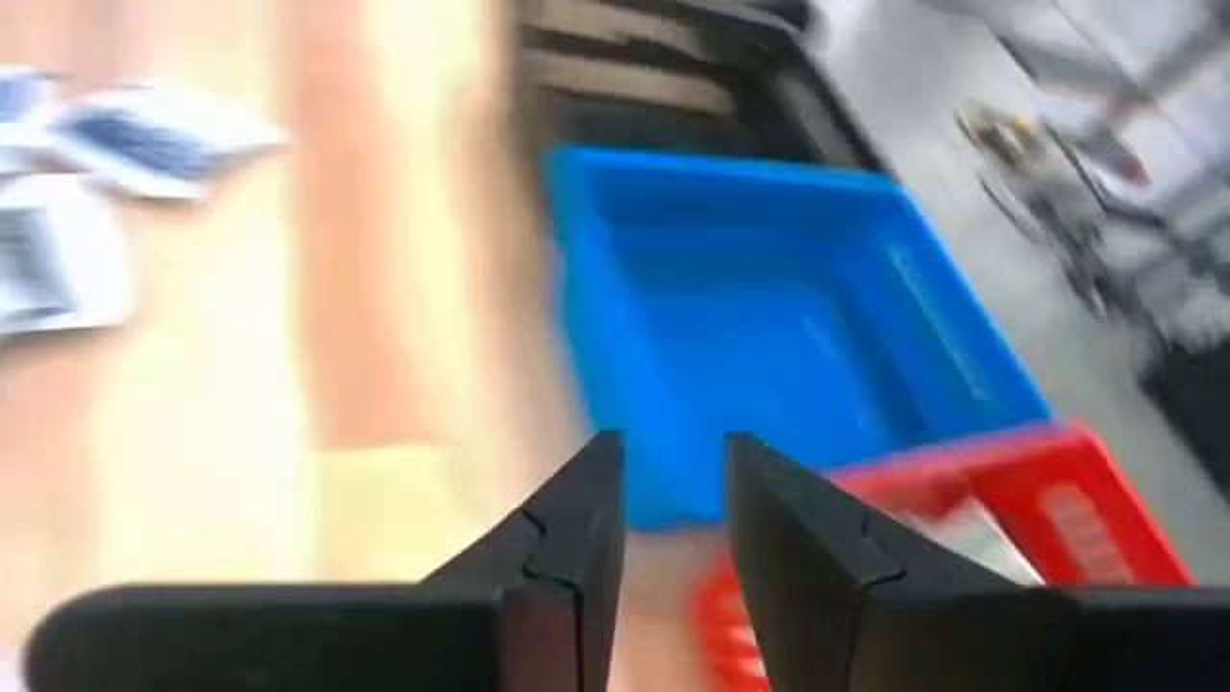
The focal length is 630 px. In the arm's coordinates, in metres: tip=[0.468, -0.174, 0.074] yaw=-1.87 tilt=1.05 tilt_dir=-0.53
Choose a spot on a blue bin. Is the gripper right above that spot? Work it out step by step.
Blue bin: at (775, 316)
Going straight down, the gripper lands at: (537, 583)
Offset right in the image ~ 0.092 m
Offset up in the image ~ 0.118 m
Image right, in the arm's axes = (cos(yaw), sin(yaw)) = (cos(-1.87), sin(-1.87)) = (-0.295, -0.956)
Image up, in the arm's axes = (-sin(yaw), cos(yaw)) = (0.956, -0.295)
Move = offset right * image right + offset up * image up = 0.092 * (-0.295, -0.956) + 0.118 * (0.956, -0.295) = (0.086, -0.123) m
Goal = tip + move = (0.468, -0.174) + (0.086, -0.123) = (0.554, -0.297) m
Distance to move = sqrt(0.086**2 + (-0.123)**2) = 0.150 m
Lined up (within 0.02 m)? 0.150 >= 0.02, so no
